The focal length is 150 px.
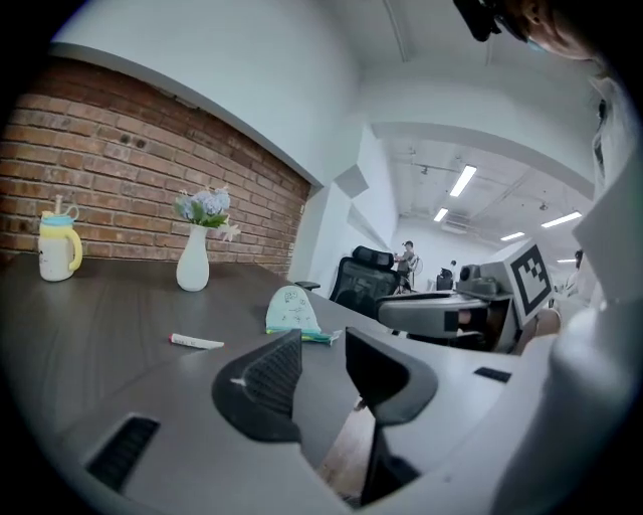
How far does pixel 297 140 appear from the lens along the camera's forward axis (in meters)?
0.758

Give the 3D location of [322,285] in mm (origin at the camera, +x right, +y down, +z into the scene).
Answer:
(-5, 253, 1347)

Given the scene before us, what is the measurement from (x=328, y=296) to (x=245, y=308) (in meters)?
1.158

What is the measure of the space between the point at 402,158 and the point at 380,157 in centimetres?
86.4

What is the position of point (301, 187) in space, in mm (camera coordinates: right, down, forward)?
(-157, -530, 1093)

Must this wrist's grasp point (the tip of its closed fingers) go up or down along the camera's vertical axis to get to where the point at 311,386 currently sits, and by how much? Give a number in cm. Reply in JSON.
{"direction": "down", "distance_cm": 17.3}

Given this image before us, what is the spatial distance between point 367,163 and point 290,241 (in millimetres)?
913

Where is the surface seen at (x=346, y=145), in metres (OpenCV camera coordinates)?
(0.181, -0.860, 1.009)

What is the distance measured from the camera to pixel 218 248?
69.0 cm

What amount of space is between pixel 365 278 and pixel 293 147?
1.058m

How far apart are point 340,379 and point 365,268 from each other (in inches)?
42.12

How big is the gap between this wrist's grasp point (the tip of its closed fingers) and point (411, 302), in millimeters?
81

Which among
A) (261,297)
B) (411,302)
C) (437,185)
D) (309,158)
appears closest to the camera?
(411,302)

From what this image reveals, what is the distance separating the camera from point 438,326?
0.109 metres

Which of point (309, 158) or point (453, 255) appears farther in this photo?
point (453, 255)

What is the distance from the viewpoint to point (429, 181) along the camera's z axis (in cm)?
291.5

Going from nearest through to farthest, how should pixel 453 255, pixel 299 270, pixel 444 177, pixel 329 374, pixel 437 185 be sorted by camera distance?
pixel 329 374, pixel 299 270, pixel 444 177, pixel 437 185, pixel 453 255

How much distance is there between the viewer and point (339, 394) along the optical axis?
210 mm

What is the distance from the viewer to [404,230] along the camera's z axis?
15.766 ft

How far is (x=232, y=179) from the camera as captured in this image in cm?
65.2

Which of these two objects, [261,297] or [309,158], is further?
[309,158]

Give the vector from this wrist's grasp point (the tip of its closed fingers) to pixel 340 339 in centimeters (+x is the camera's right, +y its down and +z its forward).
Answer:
(4.0, 17.2, 27.4)

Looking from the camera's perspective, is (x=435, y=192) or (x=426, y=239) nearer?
(x=435, y=192)

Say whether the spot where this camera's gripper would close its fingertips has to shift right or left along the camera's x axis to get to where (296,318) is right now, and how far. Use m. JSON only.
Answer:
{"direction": "left", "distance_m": 0.077}

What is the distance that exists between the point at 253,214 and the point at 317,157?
59.4cm

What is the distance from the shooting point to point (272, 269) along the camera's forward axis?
1062 mm

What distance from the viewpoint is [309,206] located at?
1.157 metres
